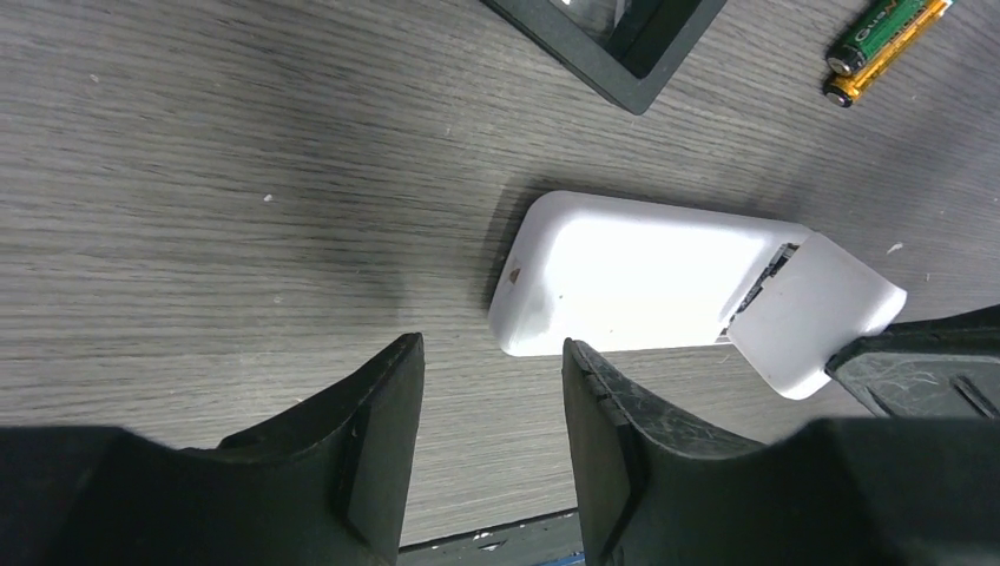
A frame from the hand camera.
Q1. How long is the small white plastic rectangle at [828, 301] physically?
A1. about 5 centimetres

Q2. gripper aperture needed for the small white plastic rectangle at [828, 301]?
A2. about 3 centimetres

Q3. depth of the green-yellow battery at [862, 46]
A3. about 15 centimetres

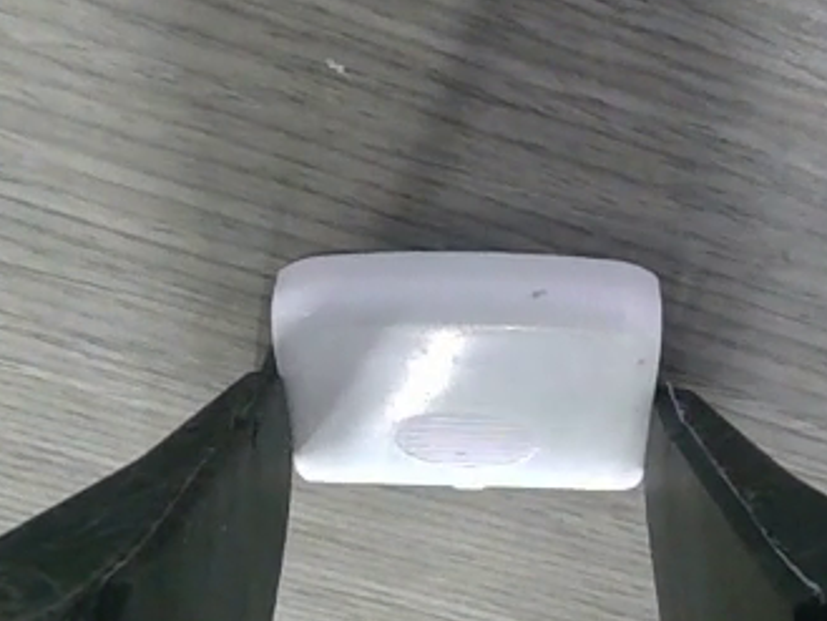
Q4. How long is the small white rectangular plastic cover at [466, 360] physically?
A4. about 5 centimetres

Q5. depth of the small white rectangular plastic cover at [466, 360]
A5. about 13 centimetres

